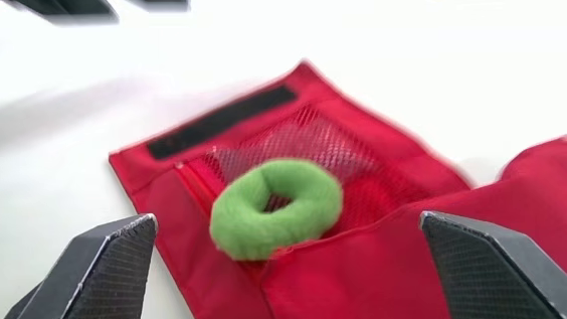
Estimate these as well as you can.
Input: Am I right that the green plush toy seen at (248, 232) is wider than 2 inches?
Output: yes
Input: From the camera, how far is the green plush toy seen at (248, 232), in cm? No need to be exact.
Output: 20 centimeters
